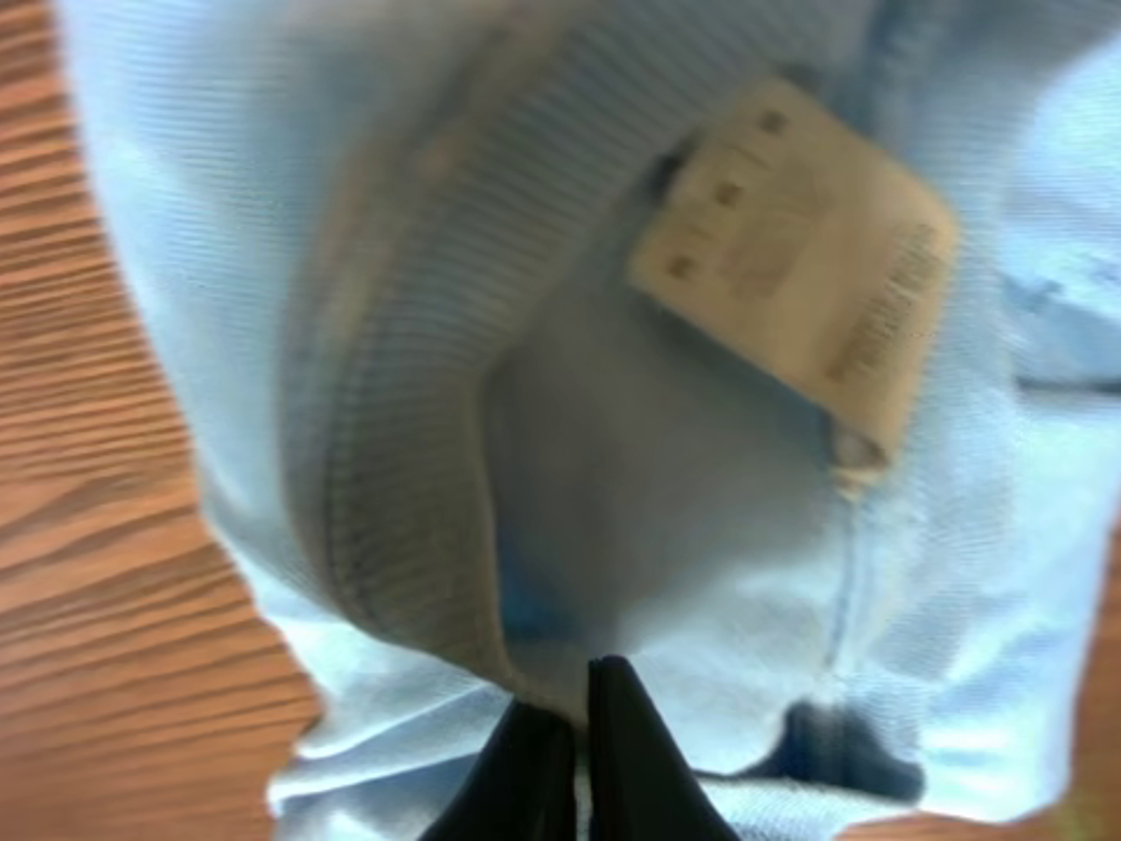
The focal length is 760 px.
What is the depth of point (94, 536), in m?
0.18
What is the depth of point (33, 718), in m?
0.21
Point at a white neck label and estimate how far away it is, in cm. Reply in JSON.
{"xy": [795, 246], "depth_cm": 12.3}
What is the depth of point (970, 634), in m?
0.15
